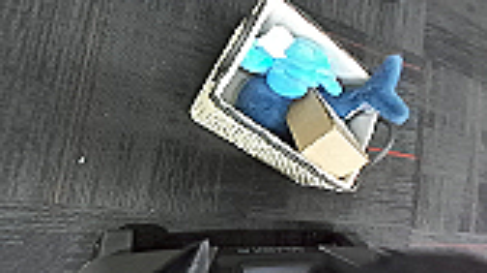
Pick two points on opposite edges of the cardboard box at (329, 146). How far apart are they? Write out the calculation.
True size ≈ 20.4 cm
Endpoints: (294, 103), (351, 172)
Size in the image = √((351 − 294)² + (172 − 103)²) = 89 px
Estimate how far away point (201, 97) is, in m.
0.56
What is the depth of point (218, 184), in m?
0.65
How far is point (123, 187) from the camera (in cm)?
56.8
